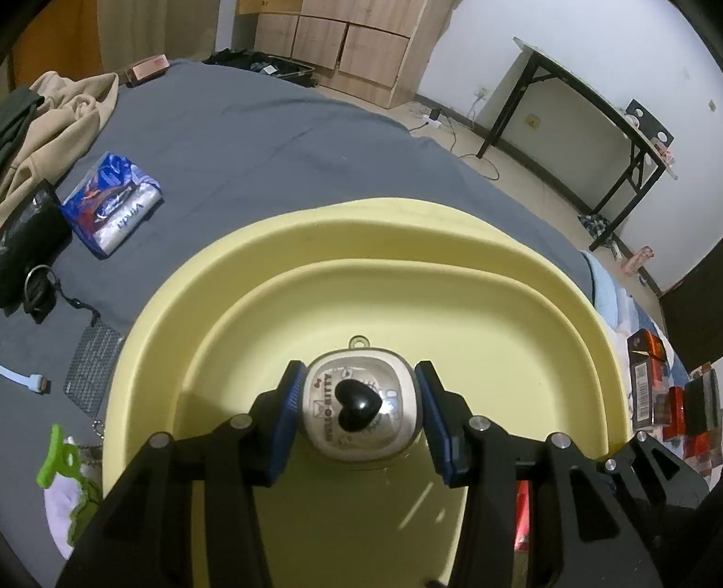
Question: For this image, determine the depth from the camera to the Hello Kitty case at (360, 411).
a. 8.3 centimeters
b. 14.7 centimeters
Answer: a

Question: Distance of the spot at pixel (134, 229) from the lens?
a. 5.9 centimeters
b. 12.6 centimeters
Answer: b

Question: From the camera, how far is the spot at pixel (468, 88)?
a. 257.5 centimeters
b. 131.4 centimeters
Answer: b

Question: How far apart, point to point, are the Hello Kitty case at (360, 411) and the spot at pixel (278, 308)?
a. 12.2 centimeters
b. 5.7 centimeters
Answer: b

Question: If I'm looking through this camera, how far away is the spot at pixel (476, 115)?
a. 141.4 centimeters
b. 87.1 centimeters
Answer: a

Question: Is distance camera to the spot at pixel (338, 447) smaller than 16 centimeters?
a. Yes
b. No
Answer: a

